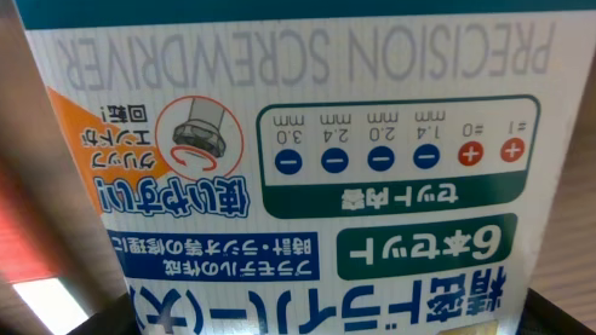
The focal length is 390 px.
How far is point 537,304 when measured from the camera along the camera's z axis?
0.07 metres

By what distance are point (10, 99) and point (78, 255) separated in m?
0.04

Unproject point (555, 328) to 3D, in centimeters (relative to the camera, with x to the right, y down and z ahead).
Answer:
(4.2, 2.6, 6.2)

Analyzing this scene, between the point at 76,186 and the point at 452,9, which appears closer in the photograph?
the point at 452,9

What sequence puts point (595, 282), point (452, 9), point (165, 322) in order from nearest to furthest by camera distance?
point (452, 9) < point (165, 322) < point (595, 282)

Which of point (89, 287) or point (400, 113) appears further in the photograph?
point (89, 287)

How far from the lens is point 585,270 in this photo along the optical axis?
0.316ft

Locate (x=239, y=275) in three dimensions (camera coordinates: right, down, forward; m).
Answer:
(-0.009, 0.017, 0.062)

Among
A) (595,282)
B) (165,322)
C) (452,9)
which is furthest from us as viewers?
(595,282)

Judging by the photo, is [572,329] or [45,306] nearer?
[572,329]

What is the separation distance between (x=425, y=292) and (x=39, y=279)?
0.332 ft

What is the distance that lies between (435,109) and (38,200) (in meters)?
0.10

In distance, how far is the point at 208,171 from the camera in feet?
0.19

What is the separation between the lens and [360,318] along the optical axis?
0.06m

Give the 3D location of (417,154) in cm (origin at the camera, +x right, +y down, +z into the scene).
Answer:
(1.7, -0.2, 5.4)

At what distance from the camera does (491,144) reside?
0.05 meters

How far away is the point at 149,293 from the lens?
6.6 cm

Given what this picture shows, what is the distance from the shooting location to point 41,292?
0.11 metres

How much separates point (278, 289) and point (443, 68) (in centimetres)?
4.1

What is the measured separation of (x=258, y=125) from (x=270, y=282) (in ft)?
0.08

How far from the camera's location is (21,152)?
0.340 feet

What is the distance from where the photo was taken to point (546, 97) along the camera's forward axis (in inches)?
2.00
